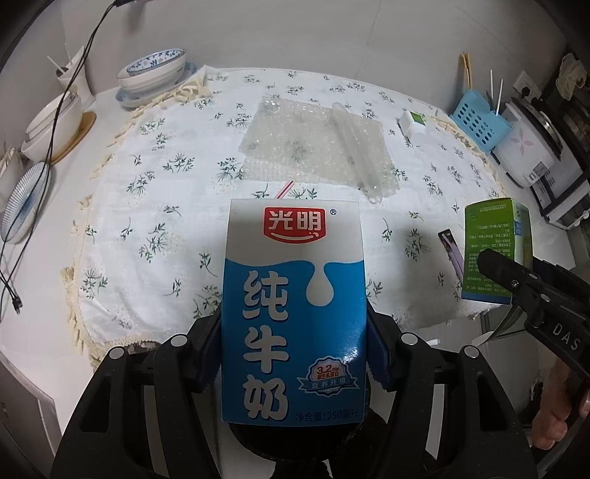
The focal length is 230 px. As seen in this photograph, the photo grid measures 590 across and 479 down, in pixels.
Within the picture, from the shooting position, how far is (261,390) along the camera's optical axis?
8.2cm

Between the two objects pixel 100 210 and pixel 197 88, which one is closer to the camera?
pixel 100 210

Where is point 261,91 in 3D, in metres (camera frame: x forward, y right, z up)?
(0.376, -0.062, 0.299)

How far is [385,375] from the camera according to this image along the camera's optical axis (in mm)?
66

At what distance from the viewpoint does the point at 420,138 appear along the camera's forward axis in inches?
13.74

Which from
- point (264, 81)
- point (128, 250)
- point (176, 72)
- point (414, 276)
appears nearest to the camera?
point (128, 250)

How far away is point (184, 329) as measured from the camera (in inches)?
7.68

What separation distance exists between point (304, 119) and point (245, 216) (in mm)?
310

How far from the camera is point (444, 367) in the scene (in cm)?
6.2

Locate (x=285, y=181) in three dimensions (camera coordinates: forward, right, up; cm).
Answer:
(28.1, -1.0, 7.8)

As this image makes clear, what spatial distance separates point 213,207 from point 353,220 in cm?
19.1

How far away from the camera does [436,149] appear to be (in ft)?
1.249

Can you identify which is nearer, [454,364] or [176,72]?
[454,364]

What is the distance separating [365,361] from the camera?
8.7cm

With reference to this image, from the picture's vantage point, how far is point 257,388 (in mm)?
82

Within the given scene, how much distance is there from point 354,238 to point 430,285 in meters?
0.209

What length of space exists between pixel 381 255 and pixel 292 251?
18.4 cm
